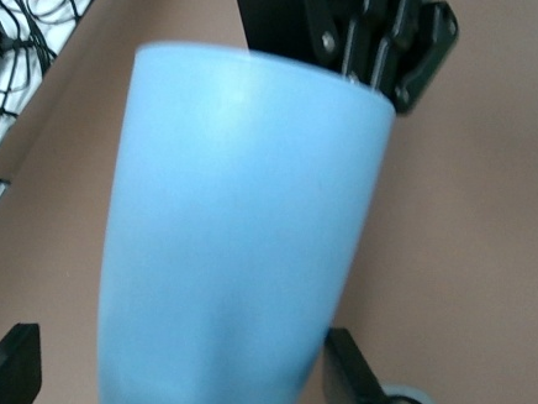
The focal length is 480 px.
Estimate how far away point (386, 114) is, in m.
0.122
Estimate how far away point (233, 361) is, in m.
0.120
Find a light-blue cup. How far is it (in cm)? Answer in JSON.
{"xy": [249, 159], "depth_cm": 10.8}
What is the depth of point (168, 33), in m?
0.718
